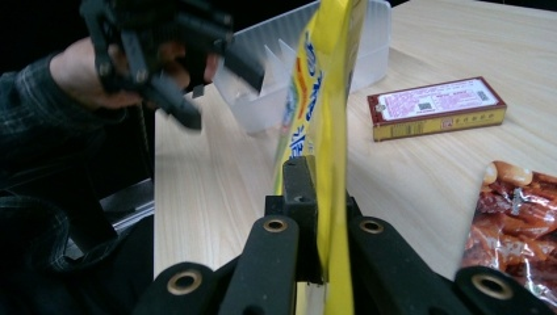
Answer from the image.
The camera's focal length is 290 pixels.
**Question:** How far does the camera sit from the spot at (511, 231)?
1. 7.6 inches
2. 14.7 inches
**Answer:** 1

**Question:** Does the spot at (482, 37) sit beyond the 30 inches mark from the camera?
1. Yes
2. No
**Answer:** 2

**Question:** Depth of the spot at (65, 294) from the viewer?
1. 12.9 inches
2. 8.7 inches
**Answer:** 1

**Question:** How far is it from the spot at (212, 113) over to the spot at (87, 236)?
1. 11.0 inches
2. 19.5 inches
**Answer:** 1

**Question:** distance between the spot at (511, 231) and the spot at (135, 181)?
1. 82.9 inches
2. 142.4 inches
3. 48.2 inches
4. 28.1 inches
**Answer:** 3

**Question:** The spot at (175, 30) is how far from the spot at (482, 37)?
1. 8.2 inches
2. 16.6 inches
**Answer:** 2

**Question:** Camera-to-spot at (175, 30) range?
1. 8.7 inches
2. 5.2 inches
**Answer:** 1

